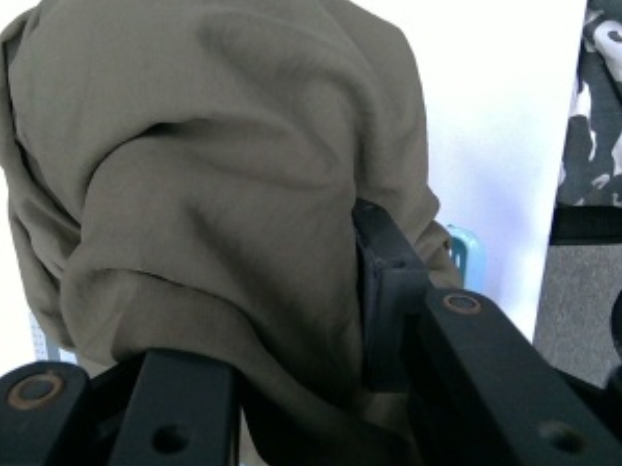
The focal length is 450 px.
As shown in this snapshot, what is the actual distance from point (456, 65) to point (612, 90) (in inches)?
6.23

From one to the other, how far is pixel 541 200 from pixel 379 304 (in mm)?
309

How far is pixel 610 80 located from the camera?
1.268ft

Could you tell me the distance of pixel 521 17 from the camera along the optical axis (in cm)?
31.3

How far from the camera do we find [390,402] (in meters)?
0.09

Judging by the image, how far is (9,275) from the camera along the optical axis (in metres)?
0.40

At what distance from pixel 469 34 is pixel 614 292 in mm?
891

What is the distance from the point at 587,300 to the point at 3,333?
1055 mm

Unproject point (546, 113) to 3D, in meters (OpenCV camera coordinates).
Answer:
(0.164, -0.084, 0.329)

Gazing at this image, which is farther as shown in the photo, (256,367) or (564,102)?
(564,102)

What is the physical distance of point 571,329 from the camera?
1.01m

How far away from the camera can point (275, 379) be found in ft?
0.23

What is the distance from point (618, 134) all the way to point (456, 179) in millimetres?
165

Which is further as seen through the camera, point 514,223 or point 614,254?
point 614,254

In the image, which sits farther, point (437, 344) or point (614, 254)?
point (614, 254)

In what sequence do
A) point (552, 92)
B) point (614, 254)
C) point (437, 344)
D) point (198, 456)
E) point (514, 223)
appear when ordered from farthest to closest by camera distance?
point (614, 254)
point (514, 223)
point (552, 92)
point (437, 344)
point (198, 456)

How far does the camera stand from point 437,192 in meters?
0.35

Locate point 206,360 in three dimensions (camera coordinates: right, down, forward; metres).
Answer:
(-0.015, 0.019, 0.066)

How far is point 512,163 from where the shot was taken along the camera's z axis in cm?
33.9

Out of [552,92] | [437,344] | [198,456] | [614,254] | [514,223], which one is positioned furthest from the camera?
[614,254]

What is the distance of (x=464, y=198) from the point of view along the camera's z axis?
347mm

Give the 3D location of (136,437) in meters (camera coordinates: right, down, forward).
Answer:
(-0.020, 0.024, 0.051)
